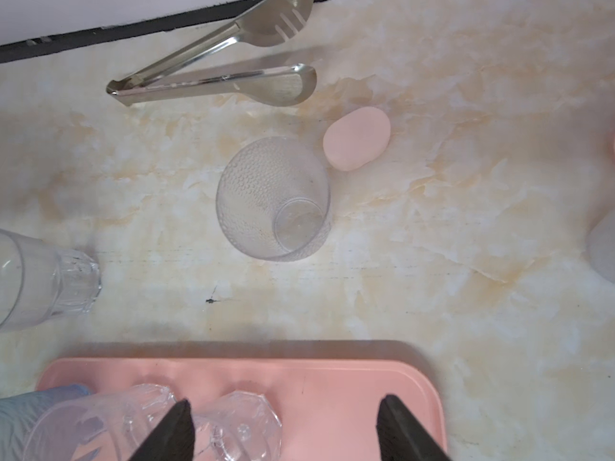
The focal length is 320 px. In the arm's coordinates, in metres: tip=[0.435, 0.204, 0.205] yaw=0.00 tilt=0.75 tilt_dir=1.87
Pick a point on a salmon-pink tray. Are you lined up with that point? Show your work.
Salmon-pink tray: at (324, 395)
Where the gripper would land, going straight down: (341, 350)
Offset right in the picture ≈ -0.015 m
Offset up in the picture ≈ -0.034 m
Picture right, in the arm's axes = (cos(yaw), sin(yaw)) = (cos(0.00), sin(0.00)) = (1.000, 0.000)
Picture up, in the arm's axes = (-sin(yaw), cos(yaw)) = (0.000, 1.000)
Move = offset right × picture right + offset up × picture up = -0.015 × (1.000, 0.000) + (-0.034) × (0.000, 1.000) = (-0.015, -0.034) m
Goal = tip + move = (0.435, 0.204) + (-0.015, -0.034) = (0.420, 0.170) m
Distance to move = √((-0.015)² + (-0.034)²) = 0.037 m
Lined up (within 0.02 m)? 0.037 ≥ 0.02, so no
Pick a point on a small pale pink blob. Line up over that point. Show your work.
Small pale pink blob: at (356, 137)
Where the gripper would land, going straight down: (341, 350)
Offset right in the picture ≈ 0.023 m
Offset up in the picture ≈ 0.165 m
Picture right, in the arm's axes = (cos(yaw), sin(yaw)) = (cos(0.00), sin(0.00)) = (1.000, 0.000)
Picture up, in the arm's axes = (-sin(yaw), cos(yaw)) = (0.000, 1.000)
Move = offset right × picture right + offset up × picture up = 0.023 × (1.000, 0.000) + 0.165 × (0.000, 1.000) = (0.023, 0.165) m
Goal = tip + move = (0.435, 0.204) + (0.023, 0.165) = (0.458, 0.369) m
Distance to move = √(0.023² + 0.165²) = 0.167 m
Lined up already (within 0.02 m)? 0.167 ≥ 0.02, so no
